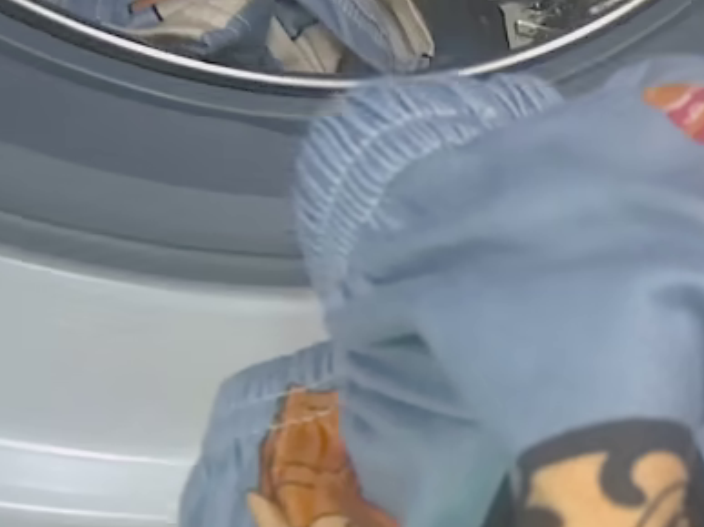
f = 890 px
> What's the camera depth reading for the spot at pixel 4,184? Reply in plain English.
230 millimetres or so.
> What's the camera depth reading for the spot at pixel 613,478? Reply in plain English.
70 millimetres or so.
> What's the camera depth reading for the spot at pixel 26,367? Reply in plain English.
265 millimetres or so.
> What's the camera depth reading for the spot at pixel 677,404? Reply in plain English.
74 millimetres or so.
